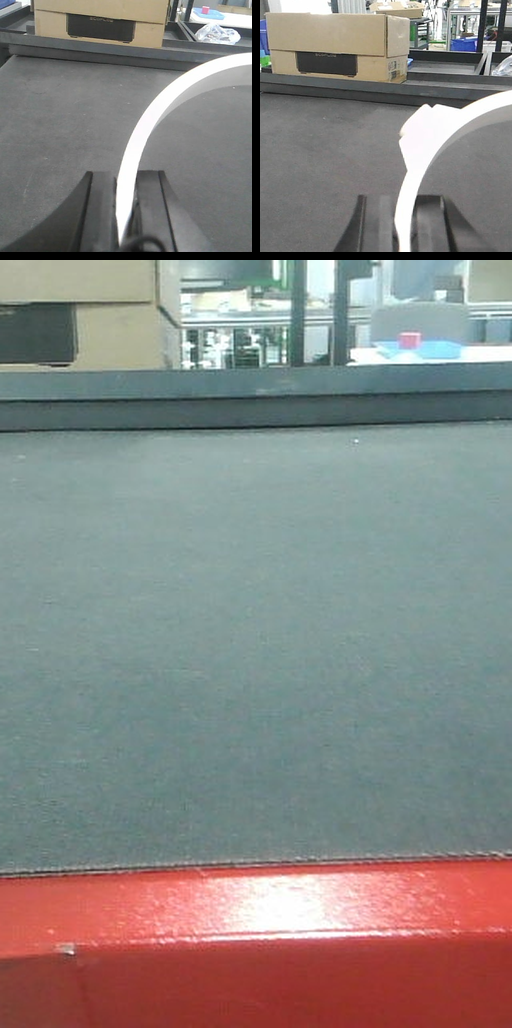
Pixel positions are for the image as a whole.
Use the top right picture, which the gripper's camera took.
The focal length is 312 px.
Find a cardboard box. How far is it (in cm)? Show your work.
Pixel: (337, 46)
Endpoints: (268, 40), (409, 50)
Apparent size = √((409 - 268)² + (50 - 40)²) = 141 px
Real size ≈ 52.3 cm
Depth = focal length × real size / apparent size = 312 × 52.3 / 141 = 115.7 cm
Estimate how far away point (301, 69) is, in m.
1.17
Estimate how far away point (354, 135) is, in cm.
88.3
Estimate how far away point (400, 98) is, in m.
1.08
